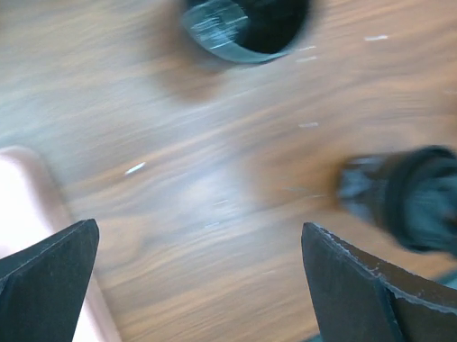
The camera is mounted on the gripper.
The remaining forward travel before the fingers are even with the black cup at pixel x=415, y=193 is 84 mm.
The black cup at pixel x=415, y=193 is positioned to the gripper's right.
